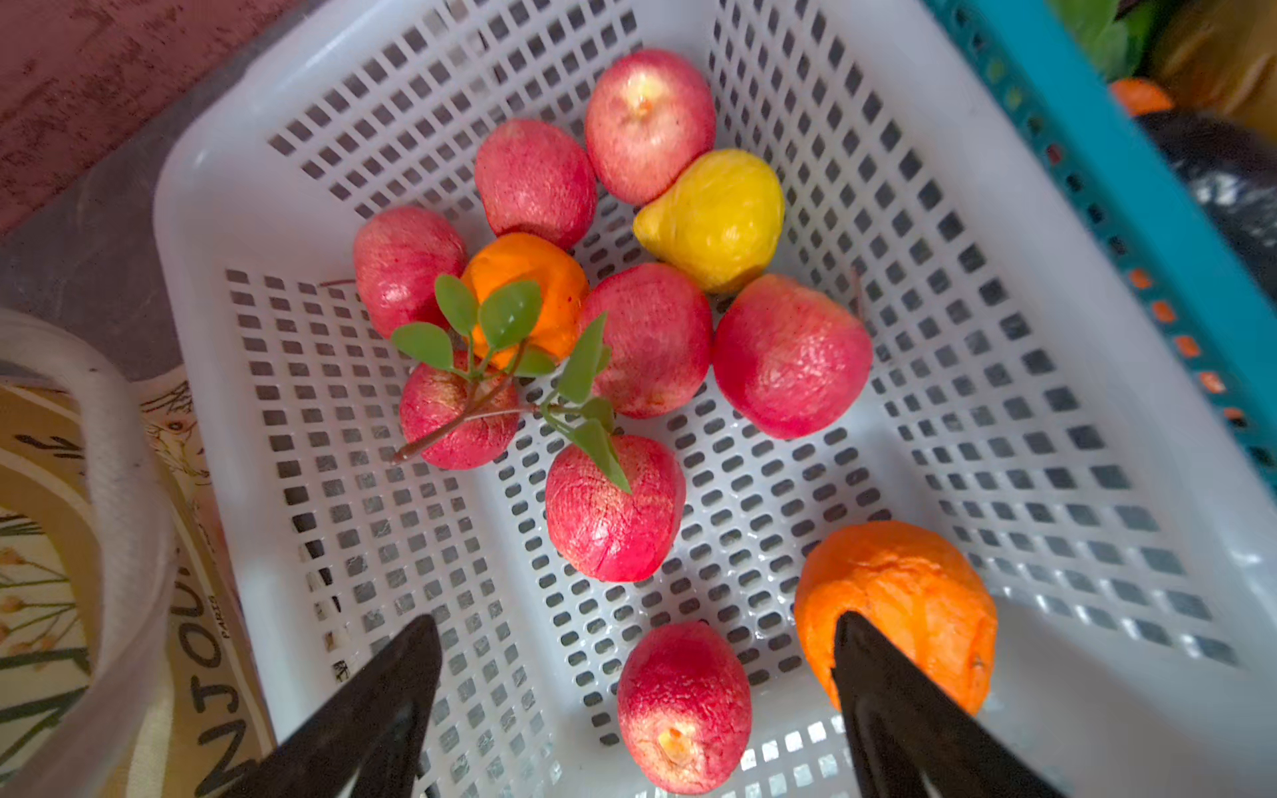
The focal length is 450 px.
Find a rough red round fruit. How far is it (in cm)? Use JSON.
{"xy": [791, 344], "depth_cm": 15.8}
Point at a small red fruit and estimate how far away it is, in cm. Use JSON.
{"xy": [614, 530], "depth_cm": 16.9}
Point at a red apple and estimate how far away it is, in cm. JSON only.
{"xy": [649, 114], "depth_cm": 18.8}
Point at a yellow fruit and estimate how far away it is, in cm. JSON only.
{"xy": [711, 225], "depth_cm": 17.9}
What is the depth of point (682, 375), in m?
0.180
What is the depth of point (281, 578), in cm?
15.6
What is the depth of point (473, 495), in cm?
24.1
